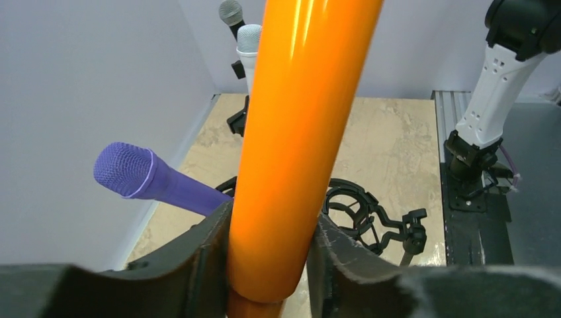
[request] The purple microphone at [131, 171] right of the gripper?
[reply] no
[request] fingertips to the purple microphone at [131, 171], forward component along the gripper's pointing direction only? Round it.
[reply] around 7 cm
